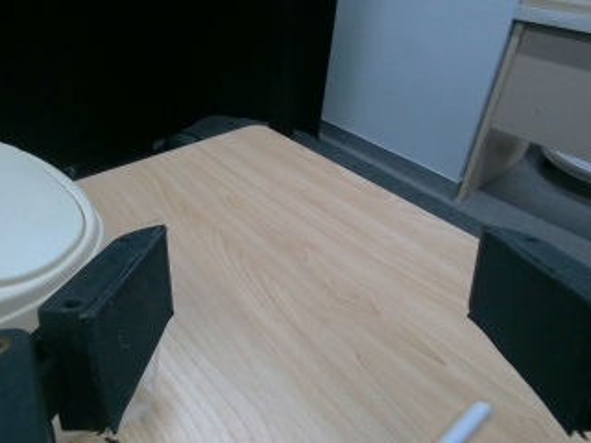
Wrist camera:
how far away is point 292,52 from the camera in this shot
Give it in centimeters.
142.8 centimeters
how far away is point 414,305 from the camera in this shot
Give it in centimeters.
39.5 centimeters
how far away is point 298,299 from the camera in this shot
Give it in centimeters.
39.4 centimeters
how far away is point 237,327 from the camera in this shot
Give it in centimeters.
36.5 centimeters
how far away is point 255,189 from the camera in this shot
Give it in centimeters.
54.9 centimeters
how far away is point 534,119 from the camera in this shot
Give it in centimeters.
133.6 centimeters
